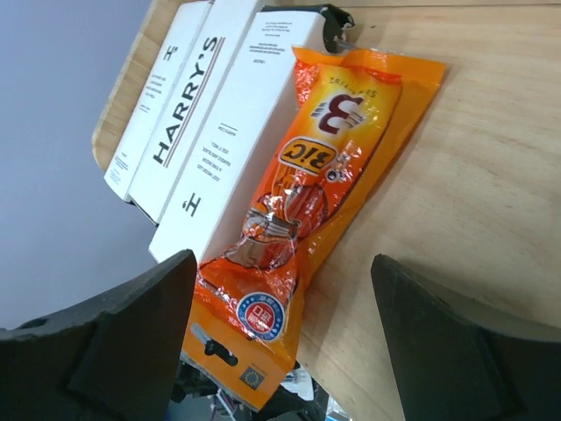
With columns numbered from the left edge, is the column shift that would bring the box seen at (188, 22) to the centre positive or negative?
Positive
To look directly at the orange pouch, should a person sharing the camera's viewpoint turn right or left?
Right
